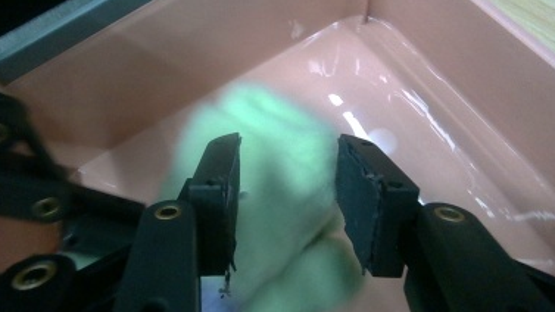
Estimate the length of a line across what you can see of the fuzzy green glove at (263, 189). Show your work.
Physical size ≈ 13.5 cm
Endpoints: (210, 104), (336, 305)
Size in pixels = √((336 − 210)² + (305 − 104)²) = 237 px
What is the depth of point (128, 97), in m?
0.18
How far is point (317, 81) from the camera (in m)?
0.20
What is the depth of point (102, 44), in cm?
15.3
